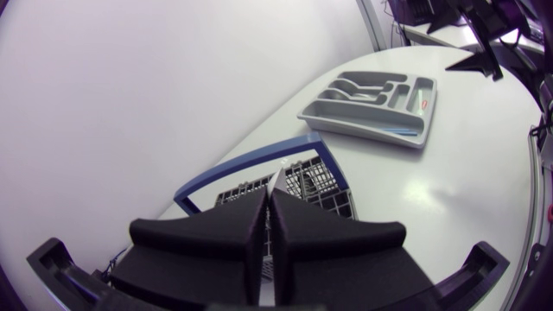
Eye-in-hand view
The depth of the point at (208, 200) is 55.2 centimeters.
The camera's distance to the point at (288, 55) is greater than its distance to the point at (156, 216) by 17.0 centimeters.
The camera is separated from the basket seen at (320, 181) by 25.6 centimeters.
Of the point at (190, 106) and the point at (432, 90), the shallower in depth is the point at (432, 90).
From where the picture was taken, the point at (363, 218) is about 29.4 centimeters away.
